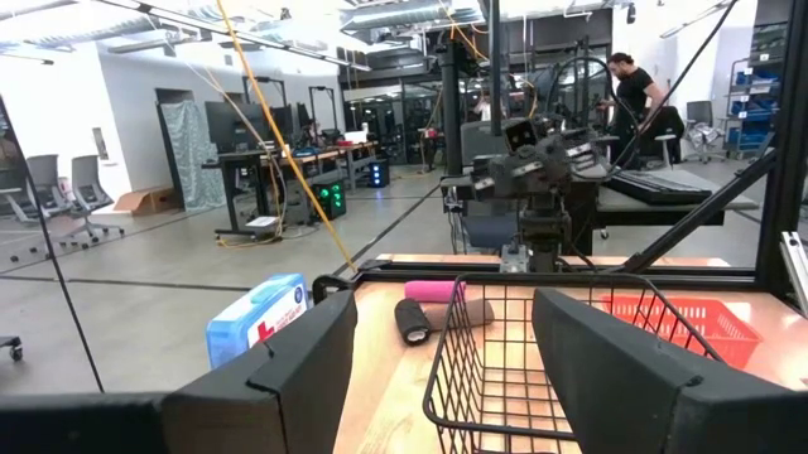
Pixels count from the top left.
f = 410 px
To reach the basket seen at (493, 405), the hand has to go right.
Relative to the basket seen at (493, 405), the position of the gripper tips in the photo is higher.
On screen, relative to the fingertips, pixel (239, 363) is lower.
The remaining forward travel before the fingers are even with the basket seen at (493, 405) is 272 mm.
